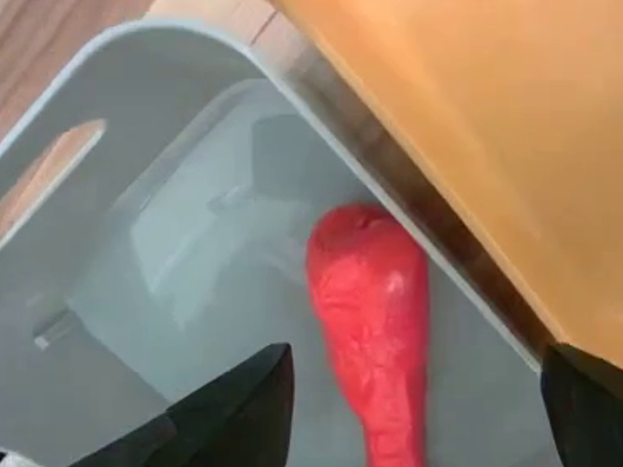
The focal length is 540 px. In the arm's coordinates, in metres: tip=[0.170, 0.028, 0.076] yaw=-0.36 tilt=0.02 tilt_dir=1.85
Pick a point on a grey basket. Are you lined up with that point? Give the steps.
Grey basket: pixel (32, 306)
Where the gripper would land: (406, 285)
Offset right in the image ≈ -0.124 m
Offset up in the image ≈ -0.012 m
Image right, in the arm's axes = (cos(yaw), sin(yaw)) = (cos(-0.36), sin(-0.36)) = (0.936, -0.352)
Image up, in the arm's axes = (-sin(yaw), cos(yaw)) = (0.352, 0.936)
Move = offset right × image right + offset up × image up = -0.124 × (0.936, -0.352) + (-0.012) × (0.352, 0.936) = (-0.120, 0.032) m
New position = tip + move = (0.170, 0.028) + (-0.120, 0.032) = (0.050, 0.060) m
Distance to move = √((-0.120)² + 0.032²) = 0.124 m
Lined up (within 0.02 m)? 0.124 ≥ 0.02, so no
